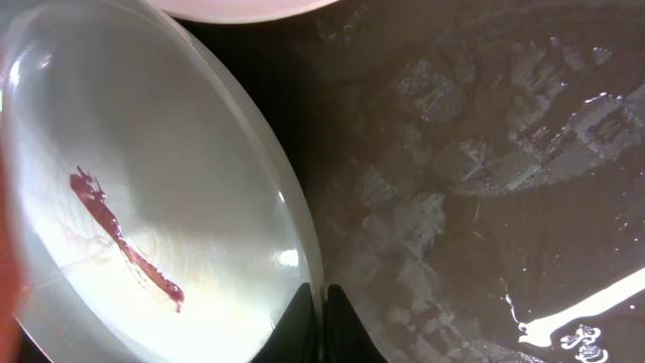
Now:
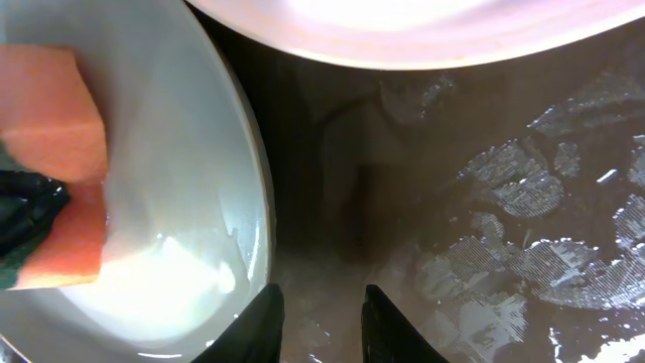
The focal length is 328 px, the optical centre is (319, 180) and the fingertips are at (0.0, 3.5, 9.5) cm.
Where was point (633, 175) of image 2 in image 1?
[514, 78]
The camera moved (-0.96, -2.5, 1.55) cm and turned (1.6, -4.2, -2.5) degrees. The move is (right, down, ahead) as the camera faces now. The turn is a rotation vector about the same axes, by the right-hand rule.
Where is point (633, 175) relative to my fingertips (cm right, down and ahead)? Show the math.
In image 1: (514, 78)
Lens distortion: small
With the camera's turn undone = (514, 78) rotated by (-1.6, 4.2, 2.5) degrees = (551, 93)
Parallax in x = 551 - 633 = -82 px
Pixels from centre = 551 - 319 = 232 px
Depth = (focal length * move right - pixels from centre * move ahead) / parallax = (328 * (-0.96) - 232 * 1.55) / (-82) = (-314.88 - 359.6) / (-82) = -674.48 / (-82) = 8.2 cm
Right of the camera = (x - centre x) * depth / focal length = (633 - 319) * 8.2 / 328 = 7.8 cm
Down from the camera = (y - centre y) * depth / focal length = (175 - 180) * 8.2 / 328 = -0.1 cm
Offset = (right, down, depth) - fingertips = (7.8, -0.1, 8.2) - (0.0, 3.5, 9.5) = (7.8, -3.6, -1.3) cm
Would the fingertips close on that exact spot? no
